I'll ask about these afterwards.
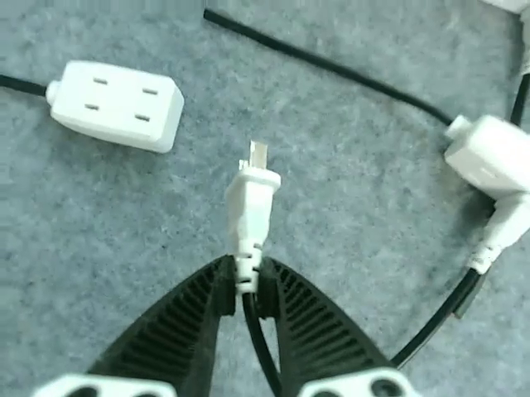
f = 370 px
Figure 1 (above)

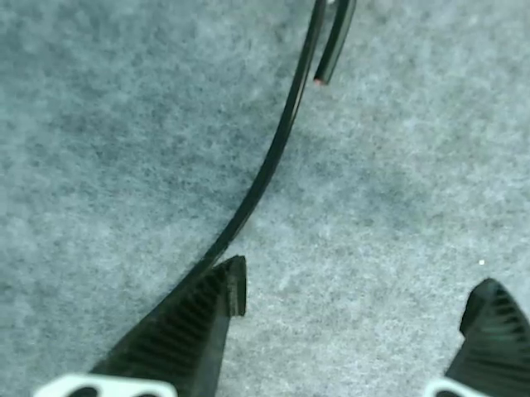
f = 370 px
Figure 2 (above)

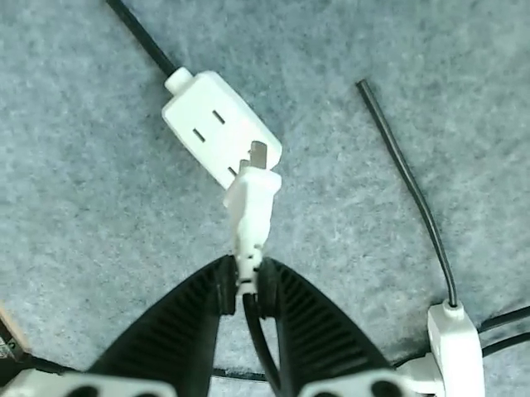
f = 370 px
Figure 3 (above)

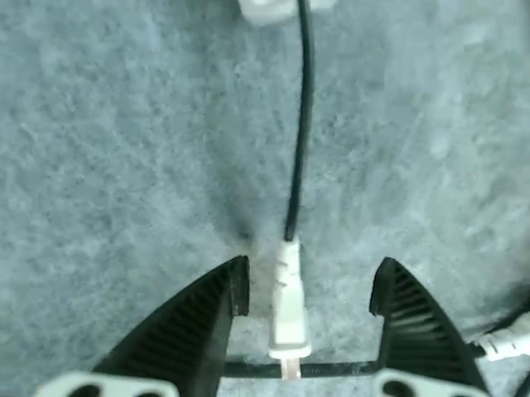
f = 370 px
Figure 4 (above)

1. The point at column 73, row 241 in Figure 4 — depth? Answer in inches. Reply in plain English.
The distance from the camera to the point at column 73, row 241 in Figure 4 is 5 inches.
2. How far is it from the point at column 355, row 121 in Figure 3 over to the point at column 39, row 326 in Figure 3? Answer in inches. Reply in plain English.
The real-world distance between the point at column 355, row 121 in Figure 3 and the point at column 39, row 326 in Figure 3 is approximately 9 inches.
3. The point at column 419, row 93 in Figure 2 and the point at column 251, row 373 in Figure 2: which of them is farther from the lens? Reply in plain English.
Measured from the camera, the farther of the point at column 419, row 93 in Figure 2 and the point at column 251, row 373 in Figure 2 is the point at column 251, row 373 in Figure 2.
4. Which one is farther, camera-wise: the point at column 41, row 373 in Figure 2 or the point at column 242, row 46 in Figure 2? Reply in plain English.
Of the two, the point at column 41, row 373 in Figure 2 and the point at column 242, row 46 in Figure 2, the farther is the point at column 41, row 373 in Figure 2.
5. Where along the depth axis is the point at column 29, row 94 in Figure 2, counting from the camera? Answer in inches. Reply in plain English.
The scene depth at the point at column 29, row 94 in Figure 2 is 5 inches.
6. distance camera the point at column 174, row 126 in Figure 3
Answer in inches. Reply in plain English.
The distance from the camera to the point at column 174, row 126 in Figure 3 is 6 inches.
